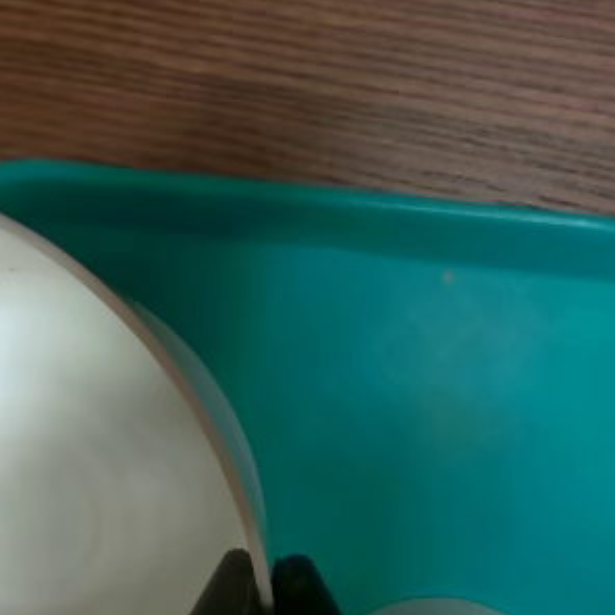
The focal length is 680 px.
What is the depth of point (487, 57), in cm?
17.8
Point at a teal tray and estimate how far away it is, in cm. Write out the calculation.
Location: (578, 406)
Edge pixels: (404, 600), (448, 201)
Span in the image = sqrt((448 - 404)**2 + (600 - 201)**2) = 401 px
Real span ~ 10.7 cm
Depth = focal length * real span / span in the image = 680 * 10.7 / 401 = 18.1 cm
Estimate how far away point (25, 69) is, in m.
0.18
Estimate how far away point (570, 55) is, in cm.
17.6
